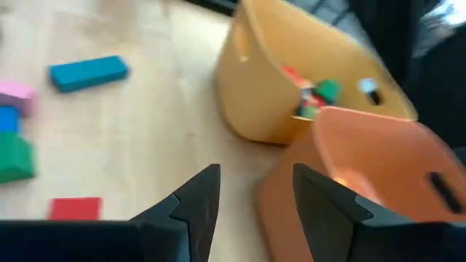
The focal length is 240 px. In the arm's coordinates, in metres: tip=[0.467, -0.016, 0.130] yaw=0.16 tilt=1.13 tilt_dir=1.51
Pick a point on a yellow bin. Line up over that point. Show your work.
Yellow bin: at (288, 81)
Spot straight below the gripper: (179, 247)
Gap right in the image ≈ 0.052 m
Gap up in the image ≈ 0.121 m
Image right, in the arm's axes = (cos(yaw), sin(yaw)) = (cos(0.16), sin(0.16)) = (0.987, 0.159)
Image up, in the arm's axes = (-sin(yaw), cos(yaw)) = (-0.159, 0.987)
Move = gap right × image right + gap up × image up = 0.052 × (0.987, 0.159) + 0.121 × (-0.159, 0.987) = (0.032, 0.128) m
Target = tip + move = (0.467, -0.016) + (0.032, 0.128) = (0.499, 0.112) m
Distance to move = √(0.032² + 0.128²) = 0.132 m
Lined up already (within 0.02 m)? 0.132 ≥ 0.02, so no
